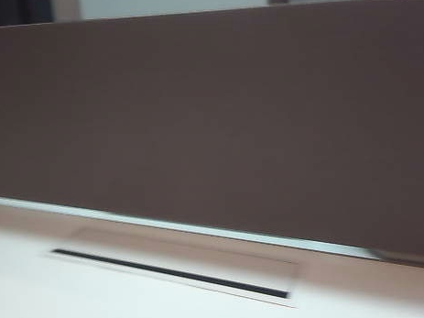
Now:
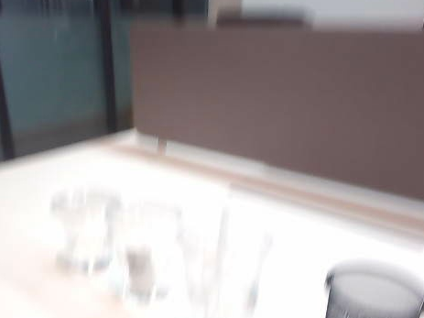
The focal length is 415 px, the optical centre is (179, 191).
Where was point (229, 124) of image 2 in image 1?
[50, 162]
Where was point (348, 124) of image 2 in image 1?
[185, 152]
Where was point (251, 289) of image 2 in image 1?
out of view
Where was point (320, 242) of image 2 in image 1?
[159, 316]
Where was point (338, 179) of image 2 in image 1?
[185, 219]
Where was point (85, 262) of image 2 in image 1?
out of view
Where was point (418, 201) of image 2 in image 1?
[275, 236]
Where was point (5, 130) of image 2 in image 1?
out of view
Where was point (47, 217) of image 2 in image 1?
out of view
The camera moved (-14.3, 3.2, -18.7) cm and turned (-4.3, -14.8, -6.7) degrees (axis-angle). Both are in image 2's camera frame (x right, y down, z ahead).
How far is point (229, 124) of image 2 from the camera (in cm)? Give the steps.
Match in image 1: (50, 162)
Lens distortion: small
Corrected for the turn = (50, 162) rotated by (4.3, 14.8, 6.7) degrees = (166, 124)
Parallax in x = 166 - 229 = -63 px
Pixels from centre = 166 - 179 = -13 px
Depth = (focal length · move right - pixels from centre · move ahead) / parallax = (415 · (-14.3) - (-13) · (-18.7)) / (-63) = (-5934.5 - 243.1) / (-63) = -6177.6 / (-63) = 98.1 cm
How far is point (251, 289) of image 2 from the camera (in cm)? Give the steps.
Match in image 1: out of view, so can't triangulate
Depth by eye ≈ 39.1 cm
